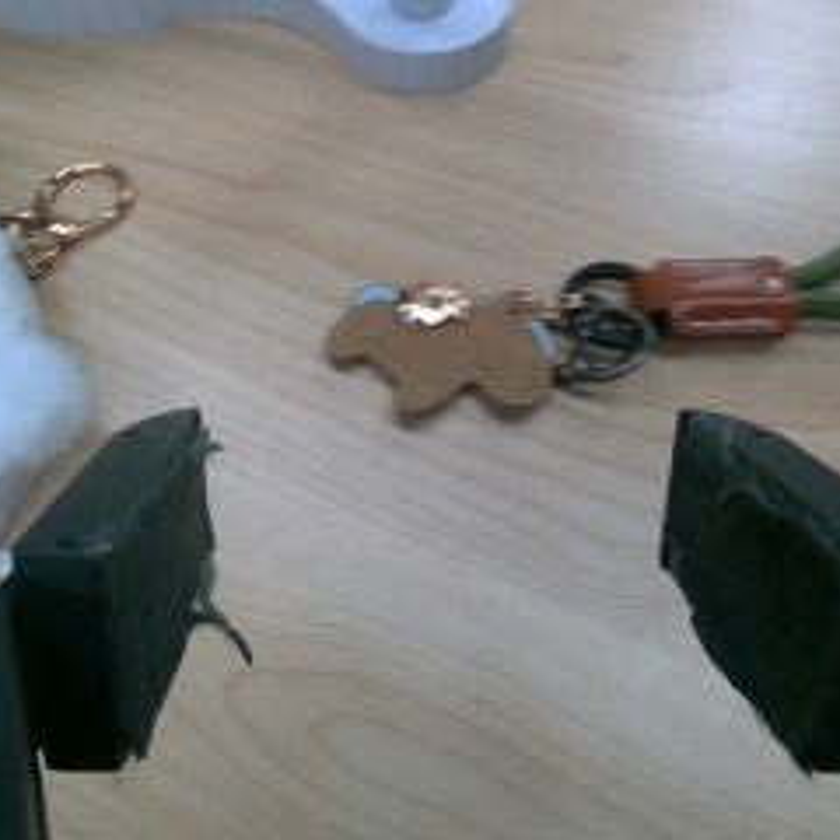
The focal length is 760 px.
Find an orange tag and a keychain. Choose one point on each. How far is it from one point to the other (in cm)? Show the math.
Orange tag: pixel (726, 299), depth ≈ 19.2 cm
Keychain: pixel (519, 344), depth ≈ 19.7 cm
Gap across the image ≈ 5.3 cm
Depth gap = 19.7 - 19.2 = 0.5 cm
Straight-line distance = sqrt(gap across the image^2 + depth gap^2) = sqrt(5.3^2 + 0.5^2) = 5.3 cm
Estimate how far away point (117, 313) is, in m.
0.210
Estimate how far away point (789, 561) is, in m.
0.074
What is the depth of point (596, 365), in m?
0.195
